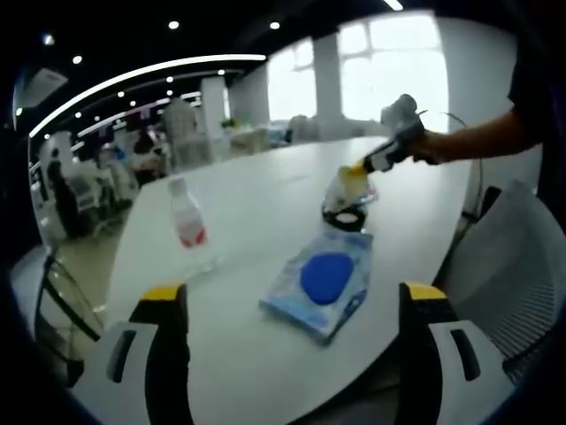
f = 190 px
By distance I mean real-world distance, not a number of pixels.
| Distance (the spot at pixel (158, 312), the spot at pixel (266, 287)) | 0.2 m |
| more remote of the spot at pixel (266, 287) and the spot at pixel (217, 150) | the spot at pixel (217, 150) |
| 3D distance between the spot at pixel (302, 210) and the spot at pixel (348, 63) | 3.0 m |
